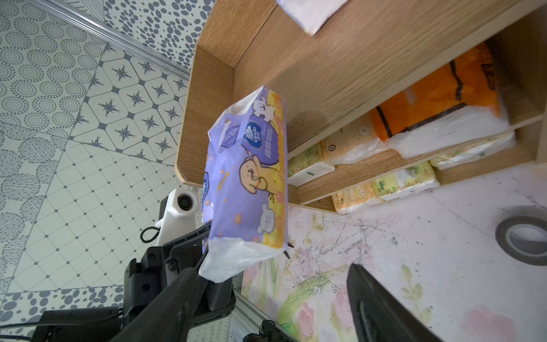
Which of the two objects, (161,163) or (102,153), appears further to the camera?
(161,163)

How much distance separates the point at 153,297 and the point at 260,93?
0.640 ft

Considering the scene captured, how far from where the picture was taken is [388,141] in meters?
0.218

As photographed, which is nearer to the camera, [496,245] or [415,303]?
[496,245]

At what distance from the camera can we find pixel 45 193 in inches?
19.18

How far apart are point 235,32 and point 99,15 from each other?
529 mm

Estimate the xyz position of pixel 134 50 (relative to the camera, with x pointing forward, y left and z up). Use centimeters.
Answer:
(62.6, 44.6, 35.5)

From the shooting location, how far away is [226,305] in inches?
7.31

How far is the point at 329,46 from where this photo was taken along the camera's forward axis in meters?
0.188

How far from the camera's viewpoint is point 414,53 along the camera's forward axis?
125mm

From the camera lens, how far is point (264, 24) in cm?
32.2

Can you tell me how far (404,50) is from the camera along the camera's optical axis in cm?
13.0

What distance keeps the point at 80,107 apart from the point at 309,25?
0.682 m

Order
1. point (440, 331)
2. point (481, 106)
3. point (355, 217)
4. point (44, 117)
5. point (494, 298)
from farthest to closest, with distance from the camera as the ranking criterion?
point (44, 117) → point (355, 217) → point (440, 331) → point (494, 298) → point (481, 106)

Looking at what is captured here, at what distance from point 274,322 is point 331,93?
640 mm

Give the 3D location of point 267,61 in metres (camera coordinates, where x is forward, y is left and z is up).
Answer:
(0.286, 0.005, 0.147)

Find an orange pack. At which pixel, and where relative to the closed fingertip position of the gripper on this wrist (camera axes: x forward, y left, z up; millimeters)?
[438,97], offset (80, -153, 110)

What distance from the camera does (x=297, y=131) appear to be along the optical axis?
0.198m
